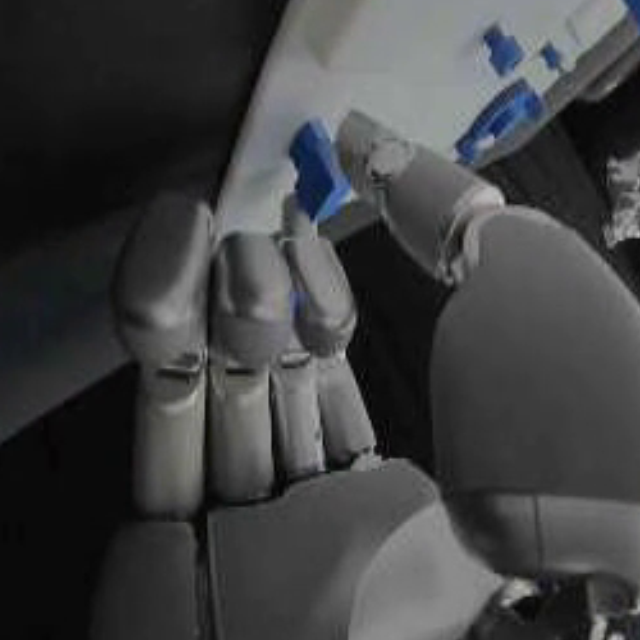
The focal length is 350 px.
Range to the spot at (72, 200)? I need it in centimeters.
Approx. 8.6 cm.

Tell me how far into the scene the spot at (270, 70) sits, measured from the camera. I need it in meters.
Approx. 0.084 m.

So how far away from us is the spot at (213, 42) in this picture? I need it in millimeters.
Approx. 72 mm.

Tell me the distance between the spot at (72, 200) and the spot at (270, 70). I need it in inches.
Approx. 2.5 in.

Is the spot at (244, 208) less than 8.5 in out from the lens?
Yes.

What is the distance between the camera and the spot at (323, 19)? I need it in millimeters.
Approx. 71 mm.

